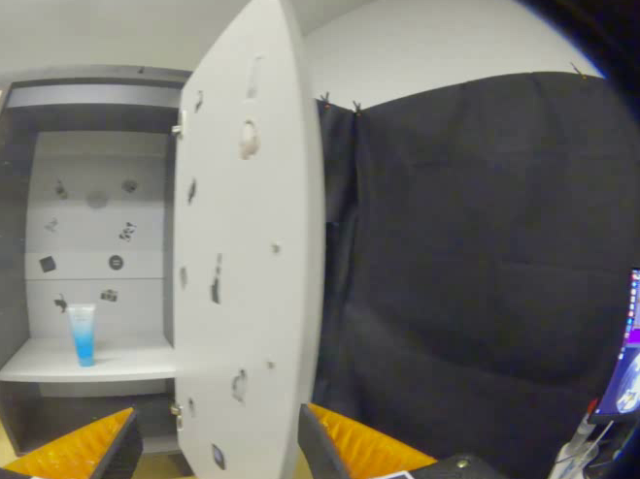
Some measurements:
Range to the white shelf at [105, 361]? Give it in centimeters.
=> about 45.4 centimeters
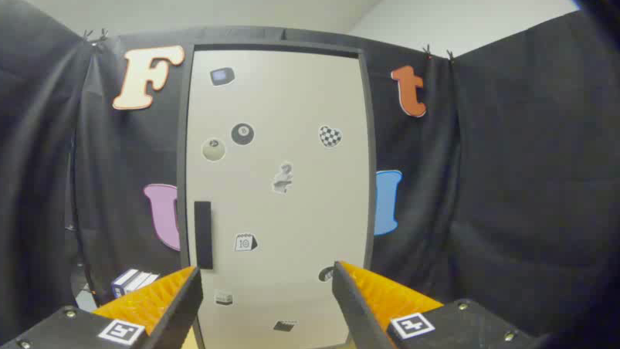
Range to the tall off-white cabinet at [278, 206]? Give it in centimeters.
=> about 45.9 centimeters
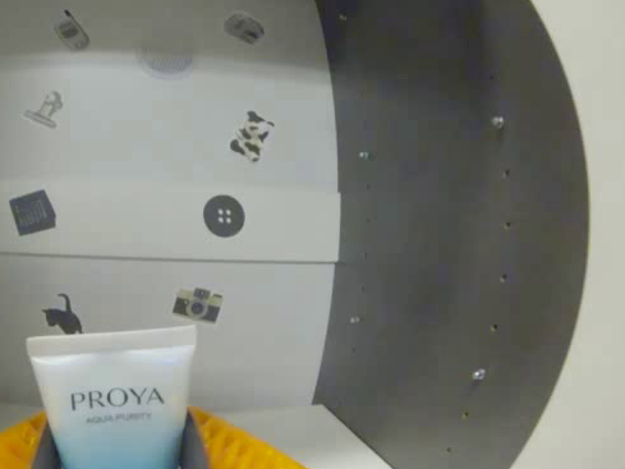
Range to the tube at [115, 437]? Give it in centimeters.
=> about 9.8 centimeters
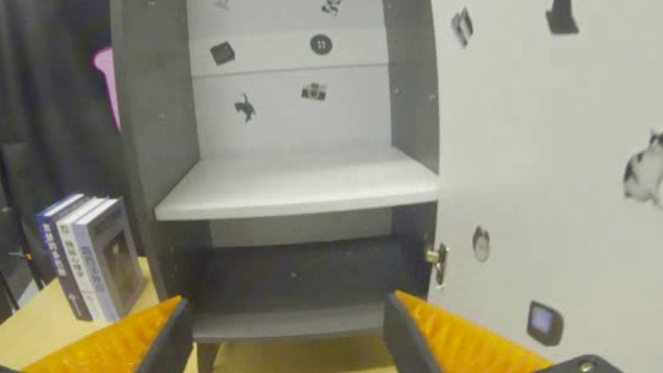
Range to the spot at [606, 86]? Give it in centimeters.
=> about 17.2 centimeters
